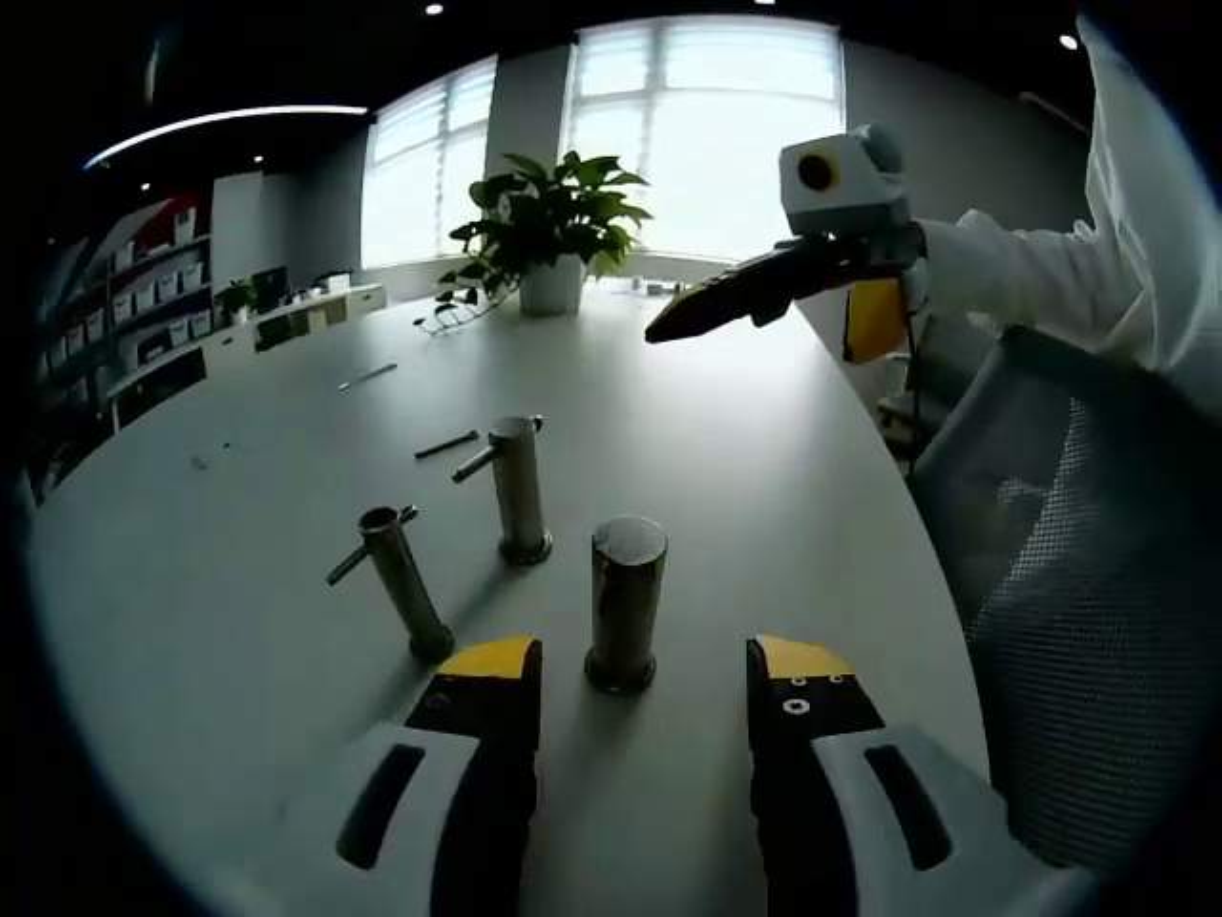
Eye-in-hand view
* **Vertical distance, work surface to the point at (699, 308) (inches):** 4.1
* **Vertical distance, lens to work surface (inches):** 5.2
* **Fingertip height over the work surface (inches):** 0.9
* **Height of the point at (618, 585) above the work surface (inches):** 2.2
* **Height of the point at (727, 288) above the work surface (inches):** 4.6
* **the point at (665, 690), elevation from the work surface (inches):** 0.0
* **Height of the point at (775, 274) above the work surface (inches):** 5.1
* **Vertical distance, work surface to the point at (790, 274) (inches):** 5.2
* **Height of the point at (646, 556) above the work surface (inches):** 2.5
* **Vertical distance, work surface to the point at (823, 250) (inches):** 5.9
